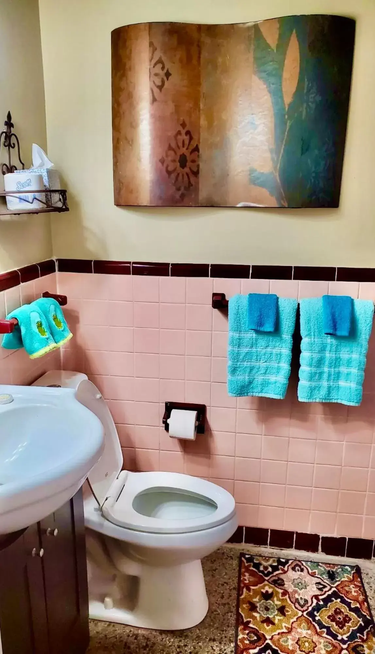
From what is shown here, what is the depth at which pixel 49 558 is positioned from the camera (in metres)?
1.34

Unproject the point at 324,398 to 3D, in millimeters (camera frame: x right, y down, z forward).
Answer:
(511, 266, 1850)

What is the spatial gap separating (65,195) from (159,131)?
0.42m

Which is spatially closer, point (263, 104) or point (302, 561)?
point (263, 104)

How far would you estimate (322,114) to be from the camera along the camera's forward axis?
173 centimetres

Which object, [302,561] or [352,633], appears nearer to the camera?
[352,633]

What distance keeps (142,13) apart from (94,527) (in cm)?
180

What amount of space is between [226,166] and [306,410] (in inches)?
39.1

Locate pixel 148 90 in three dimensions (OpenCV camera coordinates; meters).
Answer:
(-0.14, -0.85, 1.78)

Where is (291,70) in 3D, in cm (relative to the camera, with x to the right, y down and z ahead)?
(36, -89, 171)

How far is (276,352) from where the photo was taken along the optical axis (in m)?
1.84

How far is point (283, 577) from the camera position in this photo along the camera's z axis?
1.98 m

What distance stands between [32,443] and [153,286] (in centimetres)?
83

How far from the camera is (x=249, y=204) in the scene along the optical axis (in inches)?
71.8

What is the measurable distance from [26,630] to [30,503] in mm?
488

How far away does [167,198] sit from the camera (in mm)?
1856

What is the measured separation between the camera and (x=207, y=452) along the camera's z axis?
2090 millimetres

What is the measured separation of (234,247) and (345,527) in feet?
4.12

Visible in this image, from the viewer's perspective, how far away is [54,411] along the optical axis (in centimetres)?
138

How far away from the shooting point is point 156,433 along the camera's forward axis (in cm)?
210
